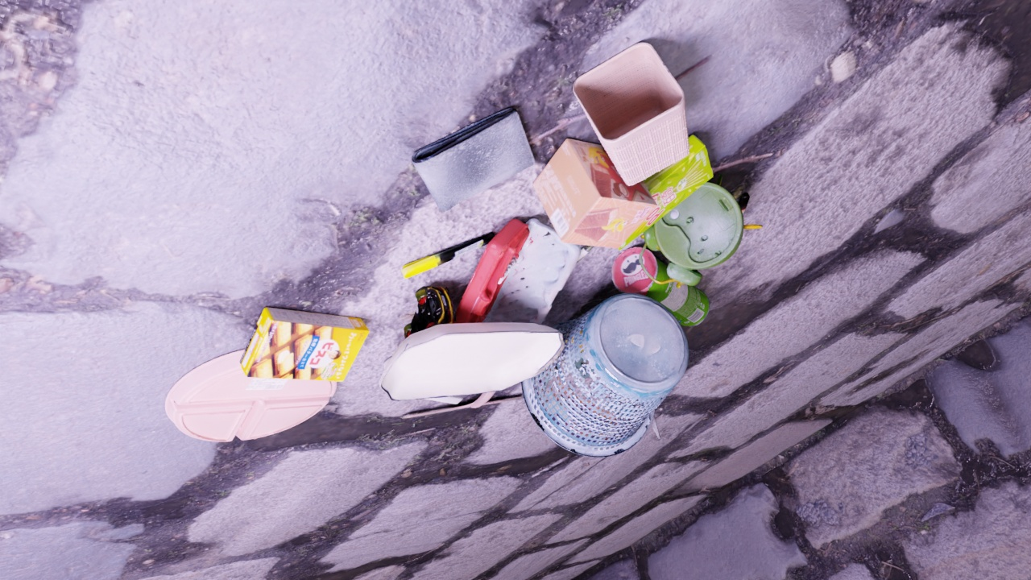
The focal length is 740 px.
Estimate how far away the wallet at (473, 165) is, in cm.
78.7
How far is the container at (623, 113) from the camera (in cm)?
77.4
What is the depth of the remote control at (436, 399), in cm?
112.3
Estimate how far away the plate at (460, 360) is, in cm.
97.6
